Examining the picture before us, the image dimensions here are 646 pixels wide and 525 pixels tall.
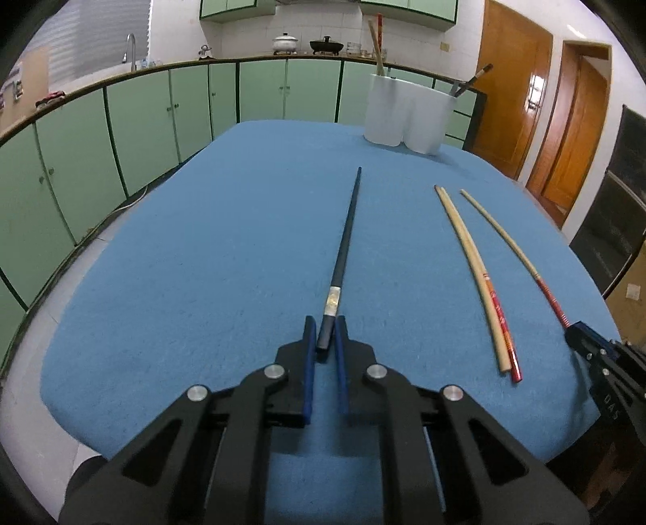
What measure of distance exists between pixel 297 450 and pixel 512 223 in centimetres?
32.9

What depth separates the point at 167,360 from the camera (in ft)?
0.34

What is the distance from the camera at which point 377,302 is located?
14.4cm

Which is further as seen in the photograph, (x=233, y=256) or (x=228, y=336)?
(x=233, y=256)

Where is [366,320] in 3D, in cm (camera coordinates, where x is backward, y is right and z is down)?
(-13.5, 2.3, 3.1)

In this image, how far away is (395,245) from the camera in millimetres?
185

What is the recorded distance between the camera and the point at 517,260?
0.631 ft

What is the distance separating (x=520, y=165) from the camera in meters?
2.04

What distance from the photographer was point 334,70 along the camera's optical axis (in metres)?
1.52

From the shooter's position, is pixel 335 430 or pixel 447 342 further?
pixel 447 342

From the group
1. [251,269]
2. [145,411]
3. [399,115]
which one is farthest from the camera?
[399,115]

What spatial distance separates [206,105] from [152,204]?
72.63 inches

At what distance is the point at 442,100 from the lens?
306 mm

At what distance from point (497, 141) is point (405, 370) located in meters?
2.97

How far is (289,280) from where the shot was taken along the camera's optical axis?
151 millimetres

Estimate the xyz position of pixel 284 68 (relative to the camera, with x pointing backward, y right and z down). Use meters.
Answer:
(-1.569, -0.329, -1.633)

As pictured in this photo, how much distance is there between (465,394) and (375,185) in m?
0.23

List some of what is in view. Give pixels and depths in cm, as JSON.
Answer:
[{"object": "black silver-banded chopstick", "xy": [344, 253], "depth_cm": 16.8}]
